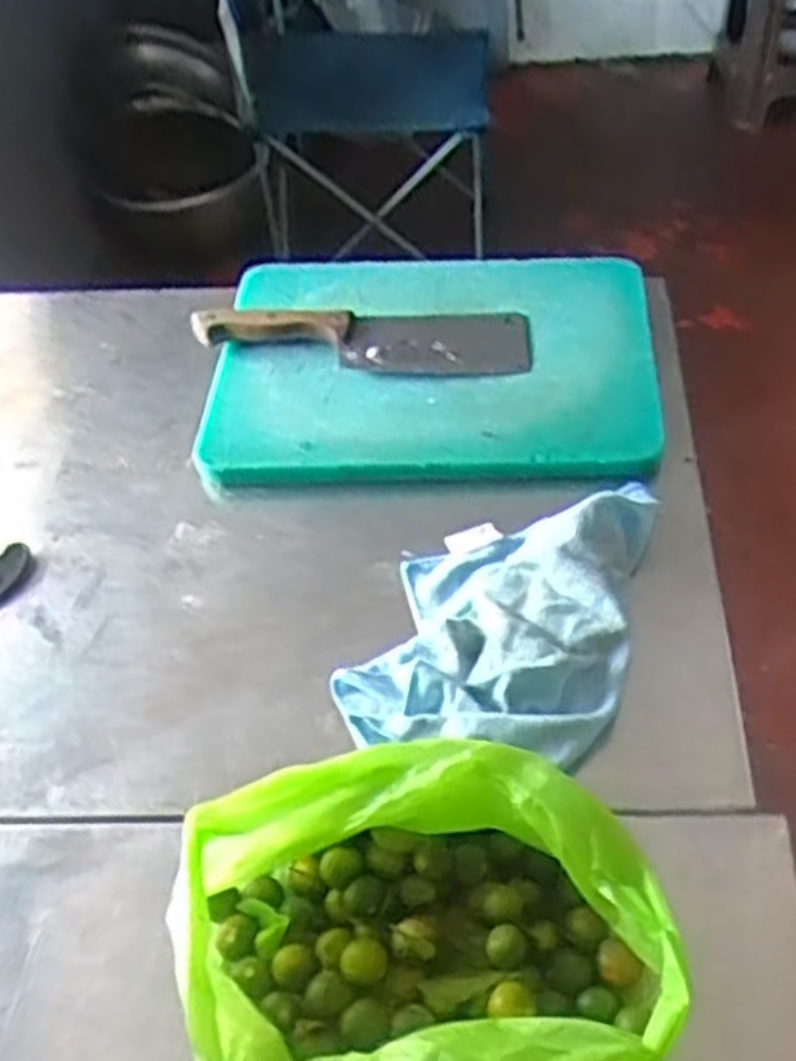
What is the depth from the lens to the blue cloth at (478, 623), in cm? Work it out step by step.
Edge pixels: (332, 675), (628, 675)
True size parallel to the image plane ≈ 21.7 cm
Size in pixels = 628 − 332 = 296 px
Focal length ≈ 1010 px
Depth = focal length × true size / size in pixels = 1010 × 21.7 / 296 = 74.0 cm
